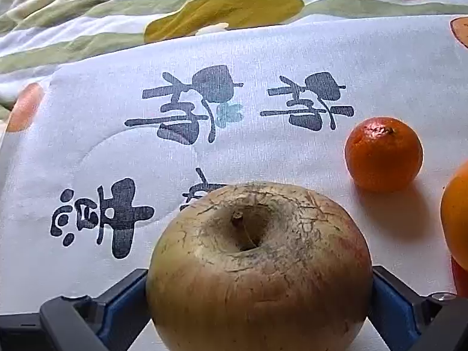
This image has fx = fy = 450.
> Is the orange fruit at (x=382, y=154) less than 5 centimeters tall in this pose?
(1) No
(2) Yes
(2) Yes
